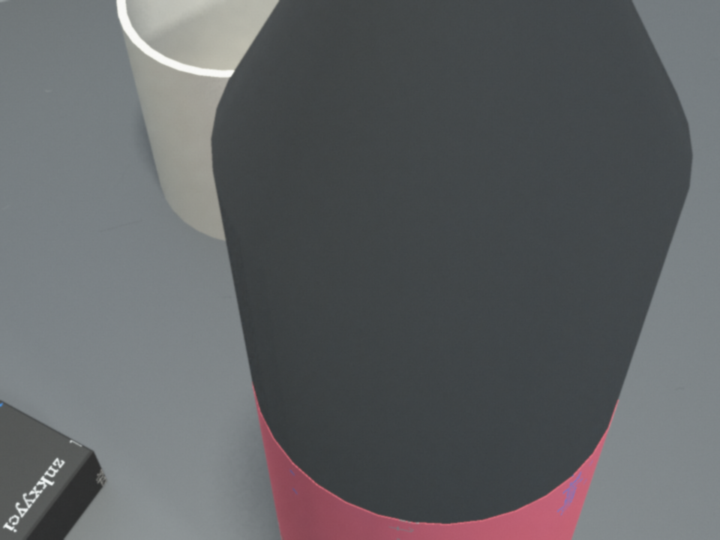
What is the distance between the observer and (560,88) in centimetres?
17.3

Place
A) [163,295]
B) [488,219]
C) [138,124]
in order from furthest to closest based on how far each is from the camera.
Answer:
[138,124] > [163,295] > [488,219]

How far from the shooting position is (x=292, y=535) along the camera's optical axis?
12.08 inches

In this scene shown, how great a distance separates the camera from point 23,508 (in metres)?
0.394

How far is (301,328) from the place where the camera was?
204 mm

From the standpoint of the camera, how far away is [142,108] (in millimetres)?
461

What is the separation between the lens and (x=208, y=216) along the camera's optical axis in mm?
480

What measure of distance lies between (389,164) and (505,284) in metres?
0.027

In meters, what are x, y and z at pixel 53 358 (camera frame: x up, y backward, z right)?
(-0.035, -0.459, -0.121)

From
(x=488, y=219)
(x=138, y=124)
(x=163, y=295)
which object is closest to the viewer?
(x=488, y=219)

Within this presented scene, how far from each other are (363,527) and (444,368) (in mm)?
78

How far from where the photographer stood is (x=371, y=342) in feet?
0.640

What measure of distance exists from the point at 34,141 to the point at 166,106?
0.118 metres

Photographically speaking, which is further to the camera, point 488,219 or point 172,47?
point 172,47

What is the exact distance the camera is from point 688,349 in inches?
17.94

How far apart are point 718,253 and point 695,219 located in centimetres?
1.9

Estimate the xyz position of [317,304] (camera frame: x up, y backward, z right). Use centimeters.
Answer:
(-0.6, -19.4, -0.7)

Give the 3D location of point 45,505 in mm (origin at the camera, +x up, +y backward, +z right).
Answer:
(-80, -394, -107)

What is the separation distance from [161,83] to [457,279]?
265mm

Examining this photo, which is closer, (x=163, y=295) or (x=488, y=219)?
(x=488, y=219)

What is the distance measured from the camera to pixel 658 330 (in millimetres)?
461

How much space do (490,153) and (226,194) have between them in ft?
0.170

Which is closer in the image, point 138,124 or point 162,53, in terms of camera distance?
point 162,53
